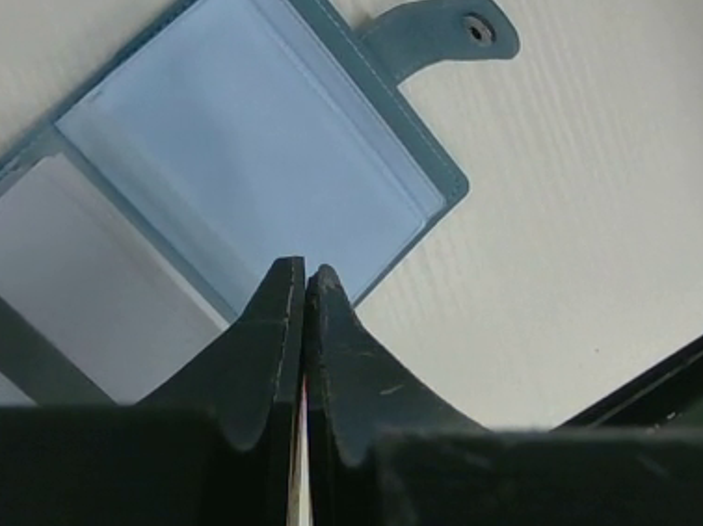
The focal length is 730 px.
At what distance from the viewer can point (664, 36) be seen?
0.859 ft

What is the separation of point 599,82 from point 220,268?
0.486ft

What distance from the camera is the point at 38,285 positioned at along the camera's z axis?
17.1cm

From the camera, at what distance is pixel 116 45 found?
0.621 feet

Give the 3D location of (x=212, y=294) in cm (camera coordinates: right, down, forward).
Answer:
(-3.9, 0.9, 20.5)

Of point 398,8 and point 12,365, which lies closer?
point 12,365

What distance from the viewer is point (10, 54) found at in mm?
179

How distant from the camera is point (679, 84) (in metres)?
0.269

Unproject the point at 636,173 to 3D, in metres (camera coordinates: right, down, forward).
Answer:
(0.103, -0.033, 0.269)

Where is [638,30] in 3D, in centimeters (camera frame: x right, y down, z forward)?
(10.2, -8.2, 25.7)

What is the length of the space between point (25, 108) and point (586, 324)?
0.203 meters

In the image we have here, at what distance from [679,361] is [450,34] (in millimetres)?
170

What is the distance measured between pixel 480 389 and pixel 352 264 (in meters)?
0.073

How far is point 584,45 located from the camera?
0.818 ft

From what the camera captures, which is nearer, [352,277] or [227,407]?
[227,407]

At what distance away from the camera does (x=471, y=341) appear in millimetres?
254

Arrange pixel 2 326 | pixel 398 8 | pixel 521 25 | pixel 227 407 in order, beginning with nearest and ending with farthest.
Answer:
pixel 227 407 < pixel 2 326 < pixel 398 8 < pixel 521 25

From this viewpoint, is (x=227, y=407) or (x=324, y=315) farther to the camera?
(x=324, y=315)

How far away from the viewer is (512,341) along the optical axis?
26.1 cm

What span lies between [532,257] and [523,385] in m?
0.046

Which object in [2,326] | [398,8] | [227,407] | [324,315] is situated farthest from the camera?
[398,8]

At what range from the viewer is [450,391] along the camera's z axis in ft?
0.836
